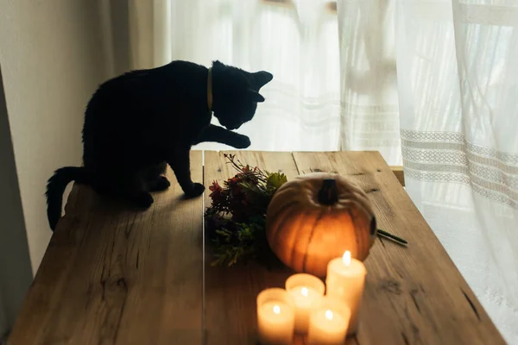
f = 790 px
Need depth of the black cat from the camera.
About 1.49 metres
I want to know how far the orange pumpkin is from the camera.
About 1.30 metres
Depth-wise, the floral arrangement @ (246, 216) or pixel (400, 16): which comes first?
The floral arrangement @ (246, 216)
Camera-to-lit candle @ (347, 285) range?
About 1.24 metres
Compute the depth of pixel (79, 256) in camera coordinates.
About 1.42 metres
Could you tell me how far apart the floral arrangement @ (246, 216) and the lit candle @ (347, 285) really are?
About 0.29 metres
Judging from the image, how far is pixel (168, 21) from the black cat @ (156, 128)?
About 0.46 metres
